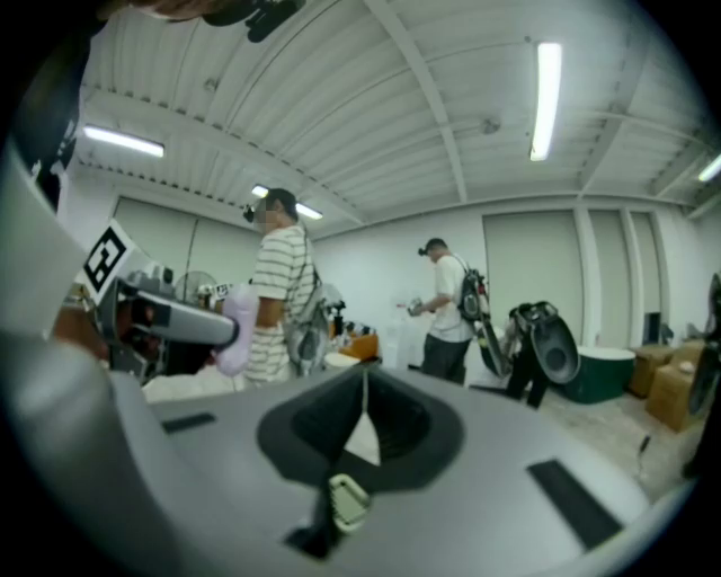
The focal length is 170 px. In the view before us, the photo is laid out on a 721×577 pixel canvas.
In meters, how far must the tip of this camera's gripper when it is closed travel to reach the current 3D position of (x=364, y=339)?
2.93

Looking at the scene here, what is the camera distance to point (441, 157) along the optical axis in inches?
67.09

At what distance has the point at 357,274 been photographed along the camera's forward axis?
3.56 meters

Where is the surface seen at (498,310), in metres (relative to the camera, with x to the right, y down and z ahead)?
(1.984, 0.406, 2.115)

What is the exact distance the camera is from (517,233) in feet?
6.62

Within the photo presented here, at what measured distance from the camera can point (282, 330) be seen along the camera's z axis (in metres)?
0.62

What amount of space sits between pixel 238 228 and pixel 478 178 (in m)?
4.73

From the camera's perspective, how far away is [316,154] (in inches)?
70.82

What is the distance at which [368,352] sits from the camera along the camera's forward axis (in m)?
2.96

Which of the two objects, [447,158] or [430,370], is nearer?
[430,370]

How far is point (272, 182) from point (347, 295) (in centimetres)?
259.9

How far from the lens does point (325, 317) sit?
0.67 m

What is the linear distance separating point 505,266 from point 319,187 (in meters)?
3.11

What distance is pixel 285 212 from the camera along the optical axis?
716 millimetres

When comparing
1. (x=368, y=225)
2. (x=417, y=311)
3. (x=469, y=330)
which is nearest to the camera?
(x=469, y=330)

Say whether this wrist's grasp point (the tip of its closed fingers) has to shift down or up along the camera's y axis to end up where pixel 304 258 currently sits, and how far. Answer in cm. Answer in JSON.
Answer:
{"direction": "up", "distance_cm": 14.8}

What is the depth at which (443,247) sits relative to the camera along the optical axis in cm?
145.7

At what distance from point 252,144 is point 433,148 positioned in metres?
2.16

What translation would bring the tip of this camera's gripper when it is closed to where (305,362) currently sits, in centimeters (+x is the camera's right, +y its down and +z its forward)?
(-22.7, 26.3, 51.3)

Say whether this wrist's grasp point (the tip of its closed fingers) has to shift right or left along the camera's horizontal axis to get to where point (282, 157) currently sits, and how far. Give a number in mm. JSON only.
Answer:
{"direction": "left", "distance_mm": 1068}

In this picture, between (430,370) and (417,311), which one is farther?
(417,311)

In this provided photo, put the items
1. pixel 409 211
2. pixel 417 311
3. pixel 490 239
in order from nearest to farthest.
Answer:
1. pixel 417 311
2. pixel 490 239
3. pixel 409 211

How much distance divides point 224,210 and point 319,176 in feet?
7.76

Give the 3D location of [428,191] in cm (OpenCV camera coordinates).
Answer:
(102.6, -147.8, 242.8)

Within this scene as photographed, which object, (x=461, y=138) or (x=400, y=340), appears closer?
(x=461, y=138)

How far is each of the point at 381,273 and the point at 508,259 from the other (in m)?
2.18

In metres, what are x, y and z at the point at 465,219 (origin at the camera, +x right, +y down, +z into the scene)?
(1.649, -1.044, 2.429)
